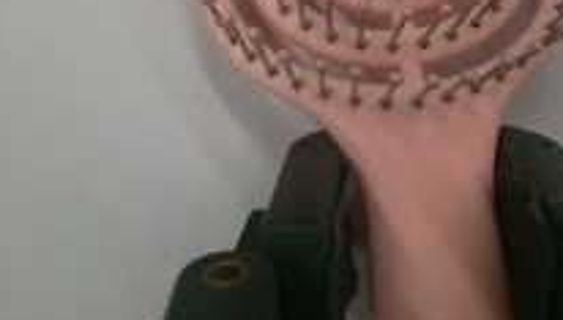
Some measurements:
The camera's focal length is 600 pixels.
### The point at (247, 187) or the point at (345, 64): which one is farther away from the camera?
the point at (247, 187)

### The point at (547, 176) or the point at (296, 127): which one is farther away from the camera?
the point at (296, 127)

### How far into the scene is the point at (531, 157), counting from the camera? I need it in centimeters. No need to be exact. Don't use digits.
eight centimetres

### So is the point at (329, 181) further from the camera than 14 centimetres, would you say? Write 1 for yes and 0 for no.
0

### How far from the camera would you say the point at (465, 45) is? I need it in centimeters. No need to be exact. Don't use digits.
nine centimetres

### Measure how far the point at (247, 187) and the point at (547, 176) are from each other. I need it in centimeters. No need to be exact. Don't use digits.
six centimetres

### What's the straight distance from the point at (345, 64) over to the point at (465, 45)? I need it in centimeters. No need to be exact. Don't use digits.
two centimetres

